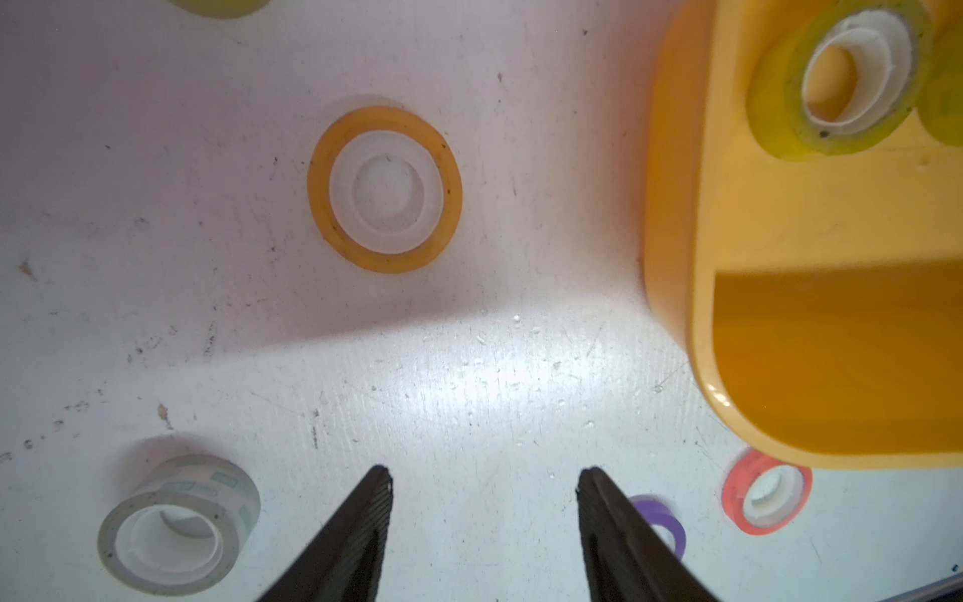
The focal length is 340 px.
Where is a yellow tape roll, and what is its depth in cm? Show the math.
Position in the image: (379, 120)
Opposite edges: (310, 204), (459, 174)
Size in pixels = √((459 − 310)² + (204 − 174)²) = 152 px
Physical size ≈ 5.3 cm
Distance = focal length × physical size / size in pixels = 340 × 5.3 / 152 = 11.9 cm
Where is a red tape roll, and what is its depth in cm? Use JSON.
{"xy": [764, 515], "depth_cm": 20.4}
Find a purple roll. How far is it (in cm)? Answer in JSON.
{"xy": [653, 510], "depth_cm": 18.3}
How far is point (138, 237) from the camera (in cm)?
11.8
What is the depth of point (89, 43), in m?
0.104
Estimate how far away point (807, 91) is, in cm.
13.5
